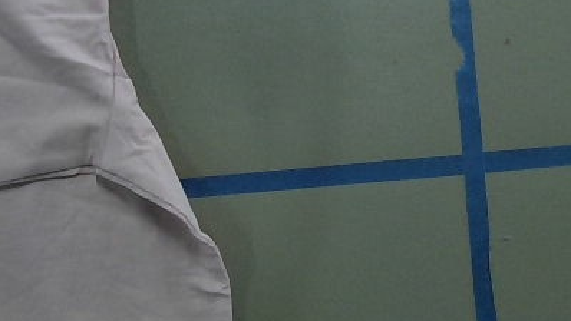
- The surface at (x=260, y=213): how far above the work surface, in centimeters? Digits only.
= 0.0
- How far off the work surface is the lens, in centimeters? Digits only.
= 32.3
